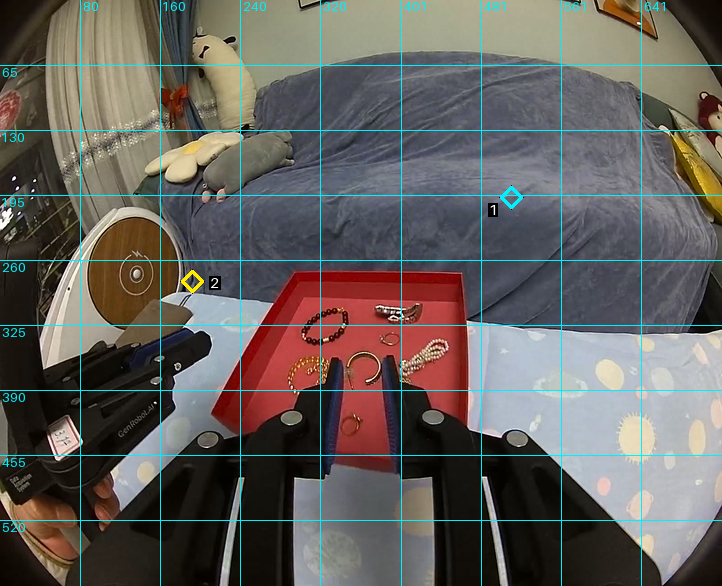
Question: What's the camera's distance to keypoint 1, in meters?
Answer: Approximately 0.62m.

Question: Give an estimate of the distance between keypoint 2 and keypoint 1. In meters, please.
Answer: Approximately 1.27m.

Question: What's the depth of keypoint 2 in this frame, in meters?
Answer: Approximately 1.09m.

